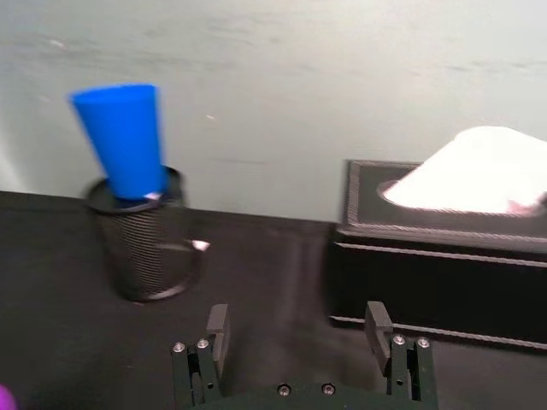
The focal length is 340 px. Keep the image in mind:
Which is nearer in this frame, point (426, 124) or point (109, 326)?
point (109, 326)

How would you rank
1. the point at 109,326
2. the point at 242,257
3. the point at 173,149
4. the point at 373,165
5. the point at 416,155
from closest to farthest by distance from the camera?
the point at 109,326
the point at 373,165
the point at 242,257
the point at 416,155
the point at 173,149

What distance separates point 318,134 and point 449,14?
0.268 metres

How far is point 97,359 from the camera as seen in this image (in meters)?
0.257

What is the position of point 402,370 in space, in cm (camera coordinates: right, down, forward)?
(5.0, 6.3, 12.7)

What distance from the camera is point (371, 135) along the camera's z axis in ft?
1.985

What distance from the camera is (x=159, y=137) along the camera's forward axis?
0.883 ft

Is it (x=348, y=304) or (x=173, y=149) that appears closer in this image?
(x=348, y=304)

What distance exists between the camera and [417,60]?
525mm

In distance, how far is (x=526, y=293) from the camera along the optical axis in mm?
217

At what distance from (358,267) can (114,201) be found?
0.648 ft

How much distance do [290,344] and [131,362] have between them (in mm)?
121

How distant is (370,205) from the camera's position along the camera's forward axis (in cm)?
25.4

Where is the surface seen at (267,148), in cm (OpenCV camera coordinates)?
(-1.1, -11.4, 67.0)

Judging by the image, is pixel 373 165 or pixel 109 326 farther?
pixel 373 165

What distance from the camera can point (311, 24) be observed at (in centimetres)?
53.7

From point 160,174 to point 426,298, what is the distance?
0.227 metres

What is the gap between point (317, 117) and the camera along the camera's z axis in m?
0.613

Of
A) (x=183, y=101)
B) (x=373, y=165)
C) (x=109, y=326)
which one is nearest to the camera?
(x=109, y=326)

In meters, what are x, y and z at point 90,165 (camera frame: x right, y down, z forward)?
(-0.446, -0.098, 0.817)

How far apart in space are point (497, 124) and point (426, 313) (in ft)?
1.456

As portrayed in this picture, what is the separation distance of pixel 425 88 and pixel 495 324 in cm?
42.0

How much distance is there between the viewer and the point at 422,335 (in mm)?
258
